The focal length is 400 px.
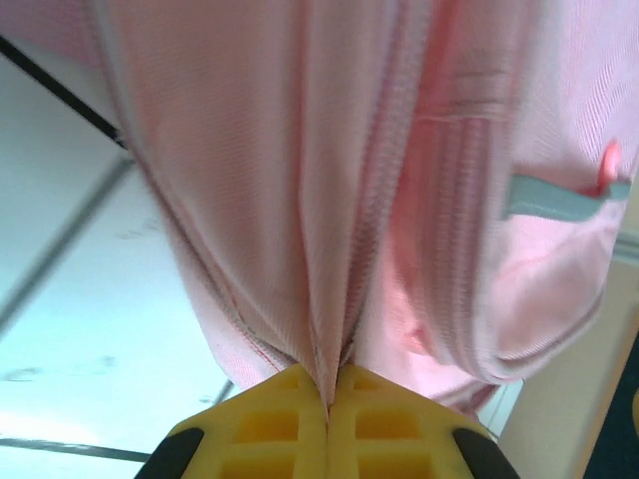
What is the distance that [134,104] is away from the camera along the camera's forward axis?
11.8 centimetres

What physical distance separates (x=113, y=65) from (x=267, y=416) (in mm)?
106

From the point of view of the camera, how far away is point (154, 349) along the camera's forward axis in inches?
6.16

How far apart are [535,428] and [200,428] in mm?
760

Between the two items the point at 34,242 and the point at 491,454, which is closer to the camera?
the point at 491,454

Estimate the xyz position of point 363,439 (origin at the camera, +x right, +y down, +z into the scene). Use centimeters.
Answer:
(0.8, 3.3, 6.6)

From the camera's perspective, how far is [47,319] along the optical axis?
127 mm

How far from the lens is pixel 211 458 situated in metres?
0.056

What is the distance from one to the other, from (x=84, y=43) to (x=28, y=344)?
0.308 feet

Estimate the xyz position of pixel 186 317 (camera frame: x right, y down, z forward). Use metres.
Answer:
(-0.054, 0.031, 0.163)

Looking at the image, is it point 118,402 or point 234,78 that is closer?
point 234,78

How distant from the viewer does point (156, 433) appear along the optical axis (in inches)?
6.58

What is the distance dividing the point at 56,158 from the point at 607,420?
2.656 feet

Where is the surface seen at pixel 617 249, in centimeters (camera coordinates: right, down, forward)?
(56.3, 1.5, 73.4)

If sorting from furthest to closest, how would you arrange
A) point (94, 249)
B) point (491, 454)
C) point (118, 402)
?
1. point (118, 402)
2. point (94, 249)
3. point (491, 454)

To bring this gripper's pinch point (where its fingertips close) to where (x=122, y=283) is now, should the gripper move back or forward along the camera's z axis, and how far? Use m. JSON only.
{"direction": "forward", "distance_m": 0.047}

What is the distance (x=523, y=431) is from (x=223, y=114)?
0.752 m

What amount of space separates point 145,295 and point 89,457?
0.065 m

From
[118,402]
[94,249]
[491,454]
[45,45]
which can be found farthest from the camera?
[118,402]

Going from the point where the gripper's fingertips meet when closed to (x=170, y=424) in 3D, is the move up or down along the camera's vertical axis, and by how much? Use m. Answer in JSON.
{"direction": "down", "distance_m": 0.045}

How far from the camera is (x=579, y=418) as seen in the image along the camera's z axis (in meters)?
0.640

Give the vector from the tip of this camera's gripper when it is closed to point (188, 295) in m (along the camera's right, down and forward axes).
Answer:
(-0.053, -0.013, 0.062)

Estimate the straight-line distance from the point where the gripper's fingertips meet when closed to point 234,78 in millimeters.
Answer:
86

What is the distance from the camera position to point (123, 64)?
113 mm

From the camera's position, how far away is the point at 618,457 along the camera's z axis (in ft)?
1.976

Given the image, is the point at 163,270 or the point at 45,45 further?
the point at 163,270

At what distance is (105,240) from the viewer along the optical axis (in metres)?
0.133
